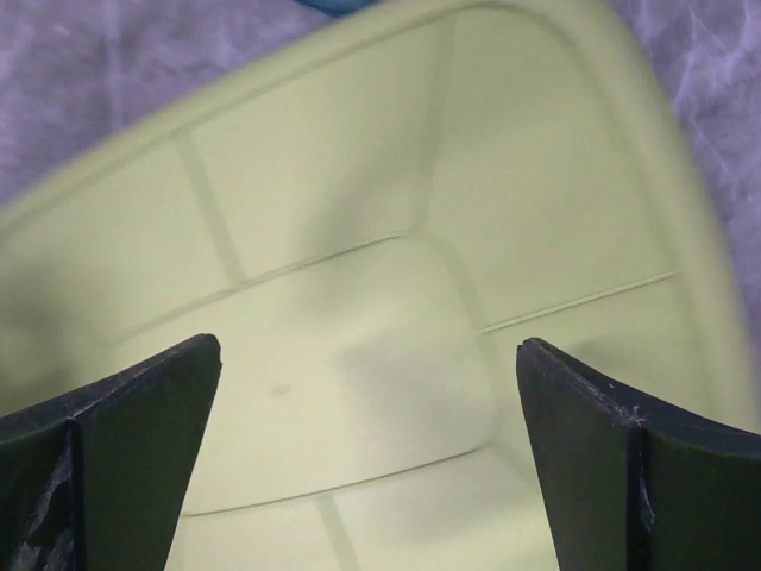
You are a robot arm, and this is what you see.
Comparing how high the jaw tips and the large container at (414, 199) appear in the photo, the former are lower.
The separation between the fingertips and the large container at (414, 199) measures 6 centimeters.
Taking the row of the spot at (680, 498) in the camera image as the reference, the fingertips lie above it.
